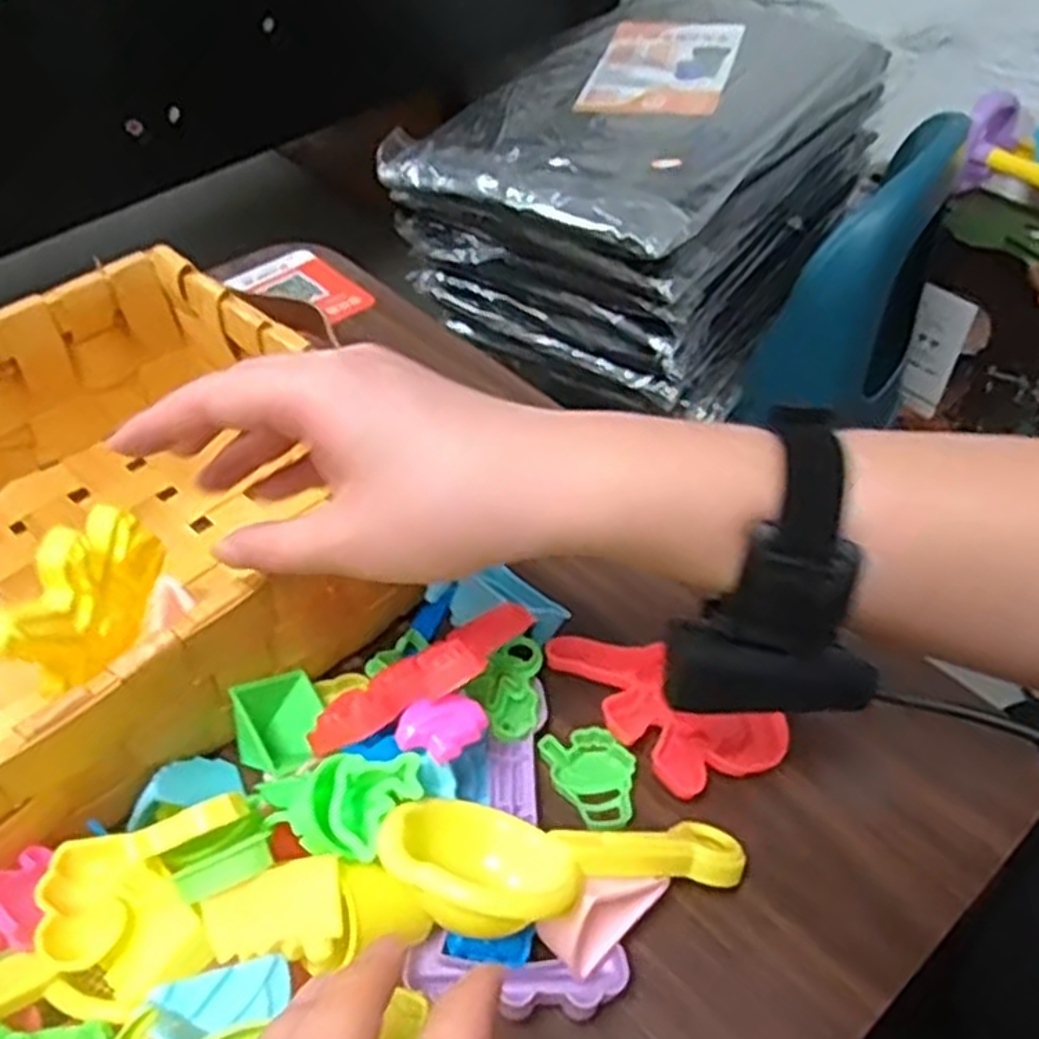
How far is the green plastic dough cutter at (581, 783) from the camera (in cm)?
41.0
